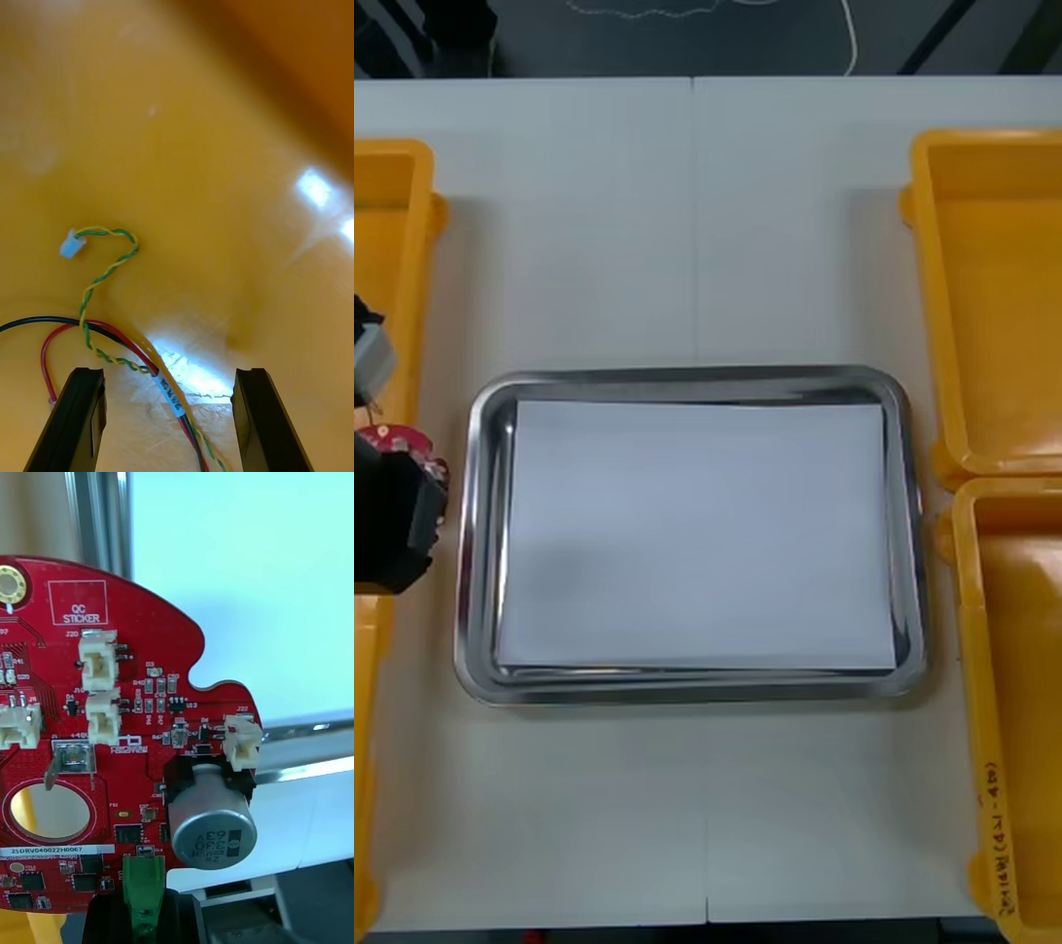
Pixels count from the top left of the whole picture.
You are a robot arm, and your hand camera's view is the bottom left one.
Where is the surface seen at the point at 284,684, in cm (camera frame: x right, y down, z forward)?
(7.4, -1.6, 27.3)

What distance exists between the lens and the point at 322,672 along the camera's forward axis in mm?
276

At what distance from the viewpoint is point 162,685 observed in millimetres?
84

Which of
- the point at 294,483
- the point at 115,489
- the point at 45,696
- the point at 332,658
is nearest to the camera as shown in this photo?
the point at 45,696

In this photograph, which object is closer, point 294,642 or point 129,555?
point 129,555

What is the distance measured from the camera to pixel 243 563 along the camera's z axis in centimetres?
22.9

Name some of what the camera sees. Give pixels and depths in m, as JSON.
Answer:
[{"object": "round red circuit board", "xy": [71, 717], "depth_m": 0.085}]

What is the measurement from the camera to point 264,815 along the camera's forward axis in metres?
0.33

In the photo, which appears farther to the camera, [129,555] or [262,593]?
[262,593]

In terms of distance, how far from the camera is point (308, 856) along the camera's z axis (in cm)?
37.0

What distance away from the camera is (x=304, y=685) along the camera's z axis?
0.908 feet

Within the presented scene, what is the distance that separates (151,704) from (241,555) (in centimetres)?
17.0

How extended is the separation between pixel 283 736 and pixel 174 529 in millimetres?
162

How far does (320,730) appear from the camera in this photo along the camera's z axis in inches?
11.57

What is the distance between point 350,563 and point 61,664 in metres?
0.23

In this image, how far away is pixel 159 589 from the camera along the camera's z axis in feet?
0.73

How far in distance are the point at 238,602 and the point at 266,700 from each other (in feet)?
0.25

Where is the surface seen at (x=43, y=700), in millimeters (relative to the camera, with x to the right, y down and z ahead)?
(-30, -2, 83)
